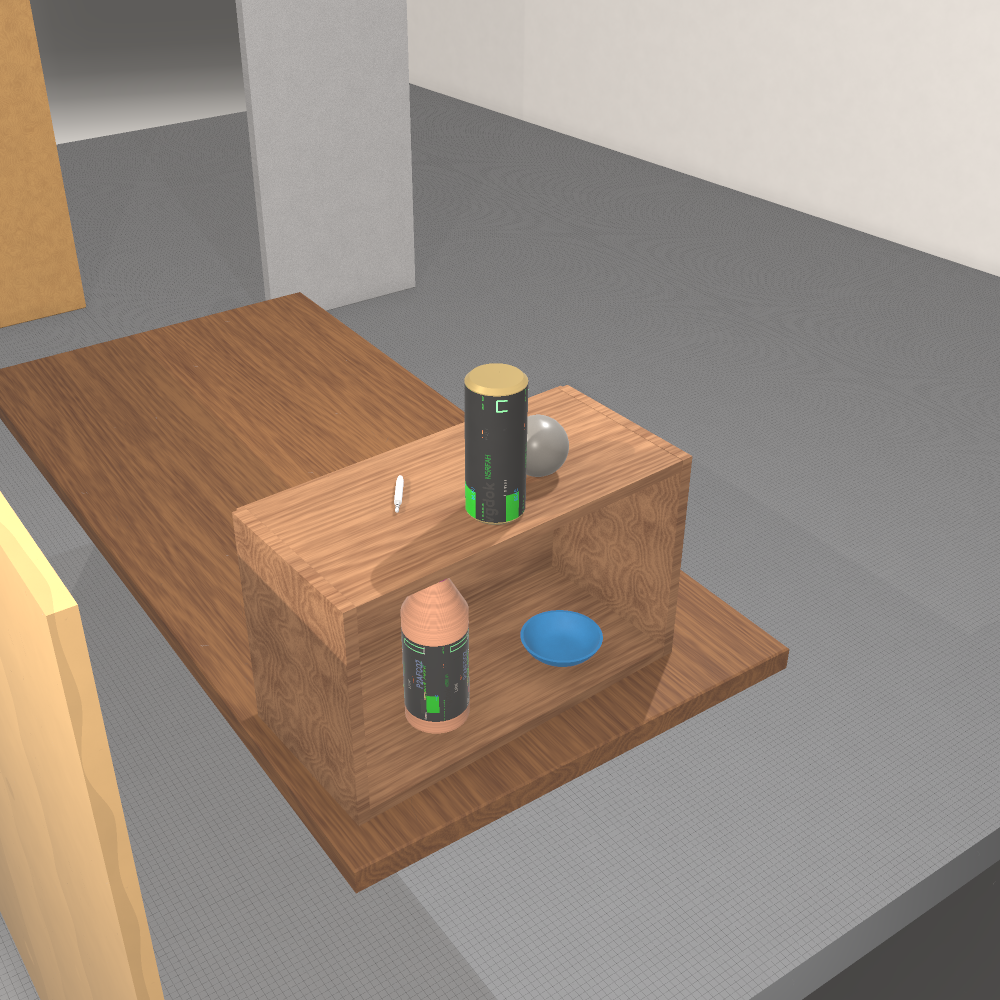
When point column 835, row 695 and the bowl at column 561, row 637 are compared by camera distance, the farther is point column 835, row 695.
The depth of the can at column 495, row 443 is 3 feet.
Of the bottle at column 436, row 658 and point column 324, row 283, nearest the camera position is the bottle at column 436, row 658.
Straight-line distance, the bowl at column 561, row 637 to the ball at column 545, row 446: 1 foot.
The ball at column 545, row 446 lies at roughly 4 feet from the camera.
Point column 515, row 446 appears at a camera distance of 3 feet.
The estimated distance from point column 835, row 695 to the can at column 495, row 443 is 5 feet.
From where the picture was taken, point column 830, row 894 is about 7 feet away.
